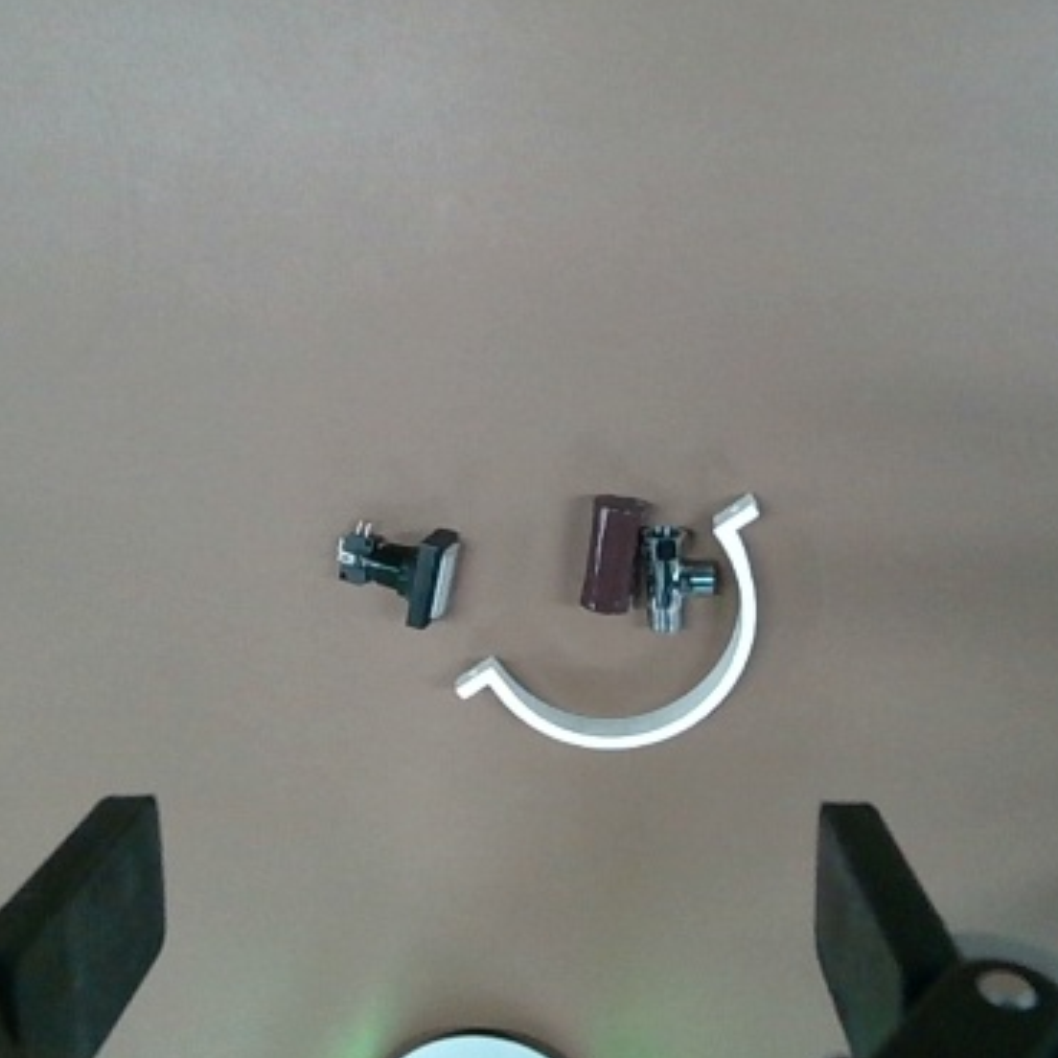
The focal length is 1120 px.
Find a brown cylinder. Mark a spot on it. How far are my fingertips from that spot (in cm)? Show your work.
Where the fingertips would meet: pixel (488, 864), depth ≈ 16.4 cm
Brown cylinder: pixel (610, 582), depth ≈ 60.7 cm
Forward = object depth - fingertip depth = 60.7 - 16.4 = 44.3 cm
Right of the fingertips ≈ 3.9 cm
Down from the fingertips ≈ 1.3 cm
Straight-line distance = √(forward² + right² + down²) = √(44.3² + 3.9² + 1.3²) = 44.5 cm
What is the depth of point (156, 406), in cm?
62.6
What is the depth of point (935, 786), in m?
0.649
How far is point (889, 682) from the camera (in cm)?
63.7
